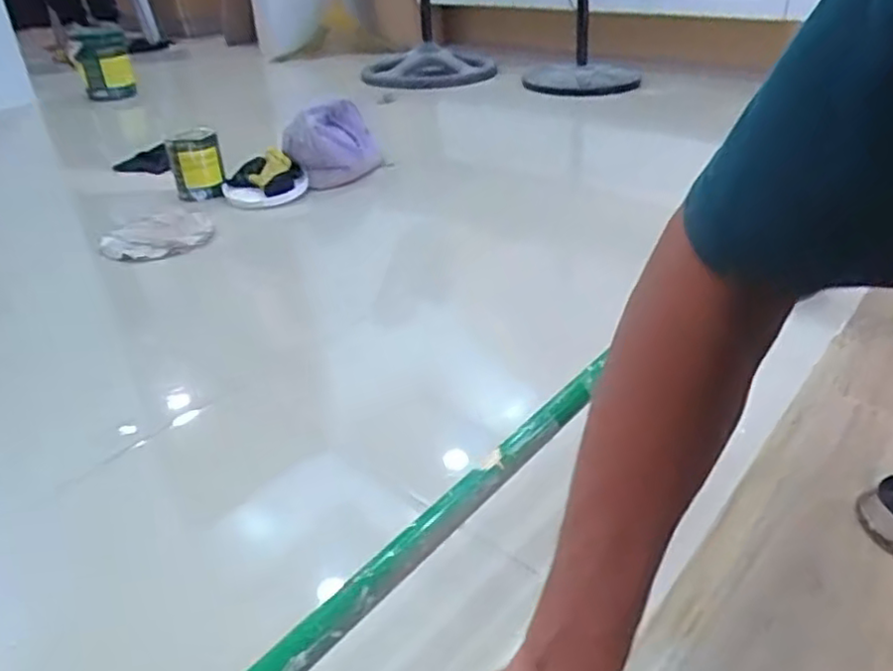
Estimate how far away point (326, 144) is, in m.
1.475
